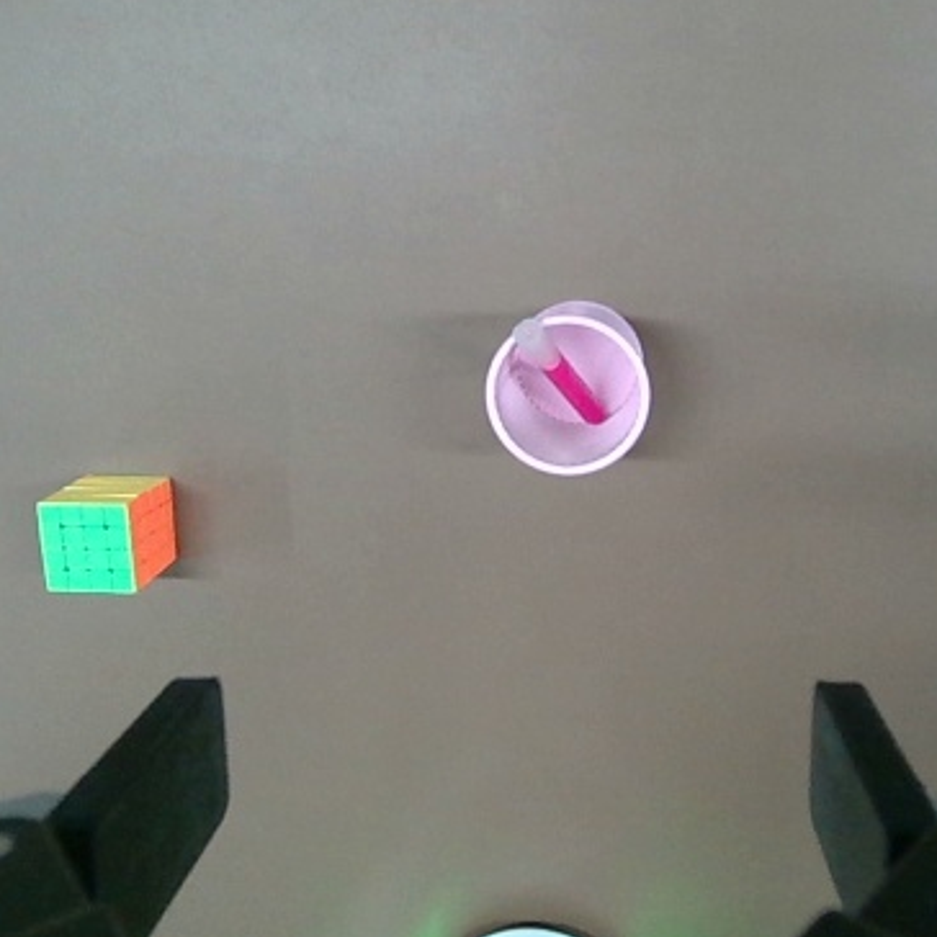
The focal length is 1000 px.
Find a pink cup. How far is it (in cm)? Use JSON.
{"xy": [536, 423], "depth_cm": 61.5}
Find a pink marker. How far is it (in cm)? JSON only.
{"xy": [536, 346], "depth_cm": 56.4}
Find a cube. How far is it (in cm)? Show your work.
Pixel: (106, 526)
Endpoints: (106, 477), (106, 590)
Apparent span = 590 − 477 = 113 px
Real span ≈ 7.3 cm
Depth = focal length × real span ÷ apparent span = 1000 × 7.3 ÷ 113 = 64.6 cm
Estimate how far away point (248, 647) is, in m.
0.69
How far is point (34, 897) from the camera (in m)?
0.10
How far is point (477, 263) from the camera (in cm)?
63.7
